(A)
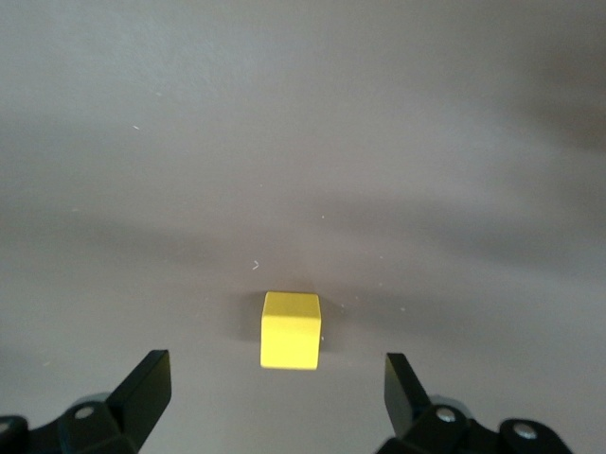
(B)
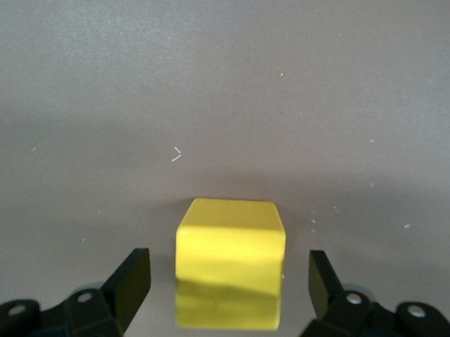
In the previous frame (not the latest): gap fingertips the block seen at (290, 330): 14.8 cm
